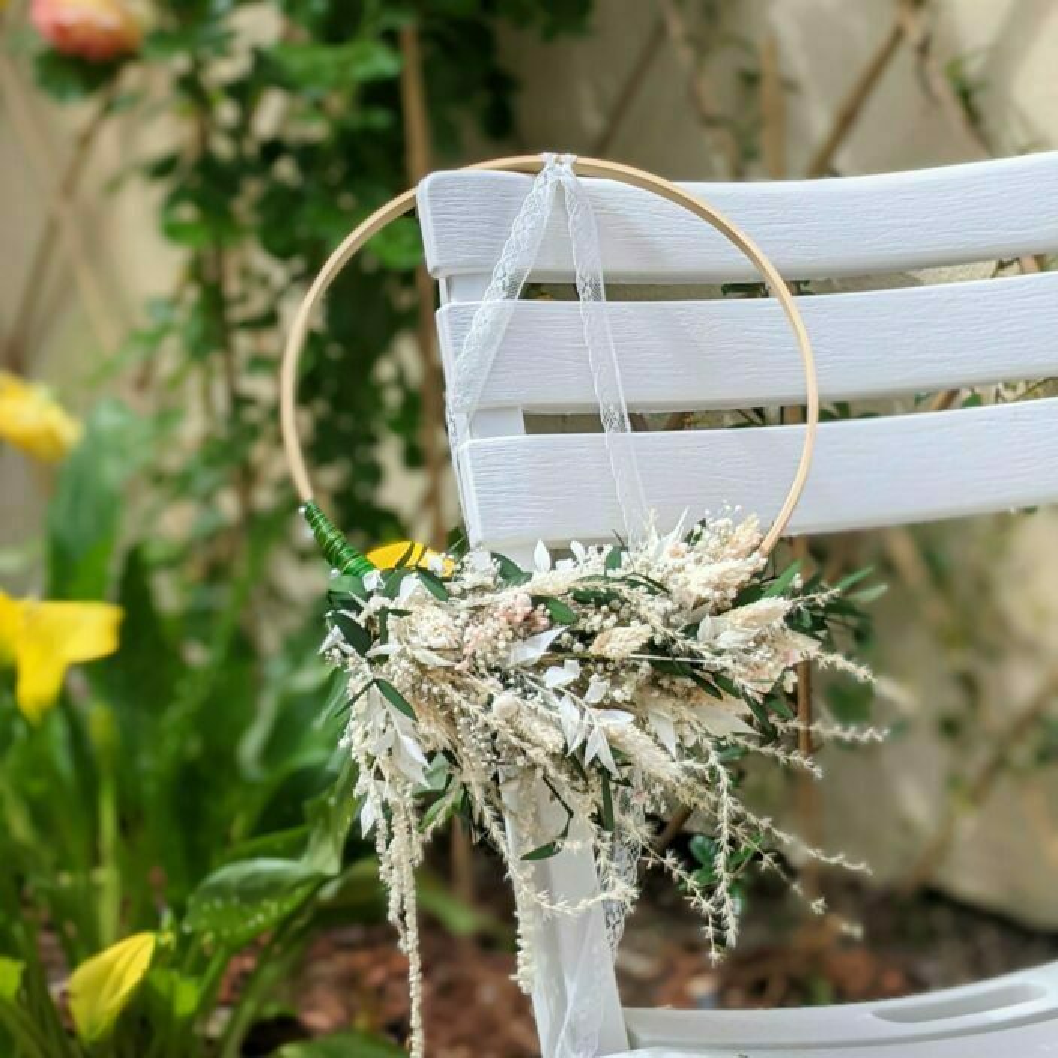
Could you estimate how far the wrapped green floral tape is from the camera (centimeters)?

79.2

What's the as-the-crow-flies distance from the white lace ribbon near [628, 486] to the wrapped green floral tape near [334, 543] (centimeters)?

12.7

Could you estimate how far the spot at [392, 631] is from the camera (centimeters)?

73.8

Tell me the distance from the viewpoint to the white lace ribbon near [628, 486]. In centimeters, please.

82.6

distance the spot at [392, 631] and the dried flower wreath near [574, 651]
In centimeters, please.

7.0

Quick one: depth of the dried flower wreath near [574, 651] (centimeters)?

75.0

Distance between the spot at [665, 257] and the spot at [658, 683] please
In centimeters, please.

20.4

